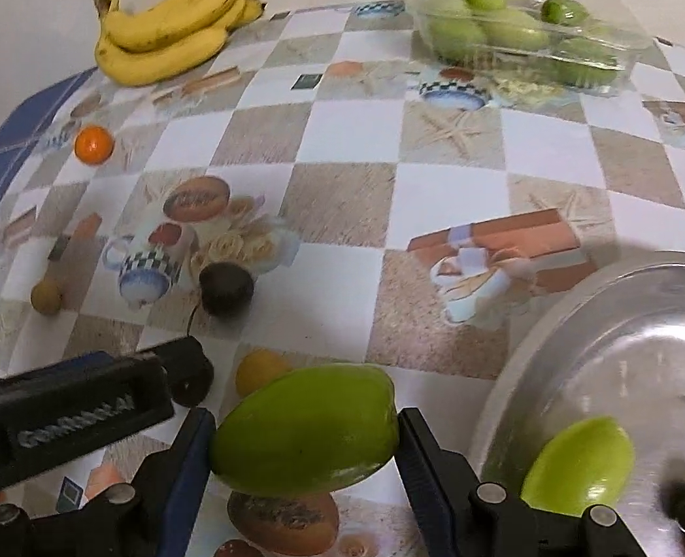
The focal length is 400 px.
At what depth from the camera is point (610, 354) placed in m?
0.157

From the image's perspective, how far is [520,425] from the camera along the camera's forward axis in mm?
144

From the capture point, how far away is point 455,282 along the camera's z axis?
19.2cm

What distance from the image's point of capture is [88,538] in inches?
2.04

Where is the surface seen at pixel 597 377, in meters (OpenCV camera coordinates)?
(0.120, 0.042, 0.155)

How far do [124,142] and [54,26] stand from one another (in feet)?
1.152

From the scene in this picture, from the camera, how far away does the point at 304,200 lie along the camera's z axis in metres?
0.234

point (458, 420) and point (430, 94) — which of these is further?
point (430, 94)

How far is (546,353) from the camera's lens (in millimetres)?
143

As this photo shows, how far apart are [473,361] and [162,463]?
0.452 feet

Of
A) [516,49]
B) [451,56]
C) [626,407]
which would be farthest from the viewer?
[451,56]

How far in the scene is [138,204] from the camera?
268 mm

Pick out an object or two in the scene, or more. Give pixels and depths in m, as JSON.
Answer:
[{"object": "steel plate", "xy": [630, 336], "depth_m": 0.157}, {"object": "green mango", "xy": [306, 437], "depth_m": 0.093}]

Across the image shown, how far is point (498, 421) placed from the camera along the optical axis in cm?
13.0

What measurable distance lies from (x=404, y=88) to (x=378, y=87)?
0.020m

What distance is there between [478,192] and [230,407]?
175 millimetres

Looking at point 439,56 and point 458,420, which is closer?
point 458,420

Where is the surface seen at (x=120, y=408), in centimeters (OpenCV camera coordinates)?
(-5.9, 3.4, 9.1)
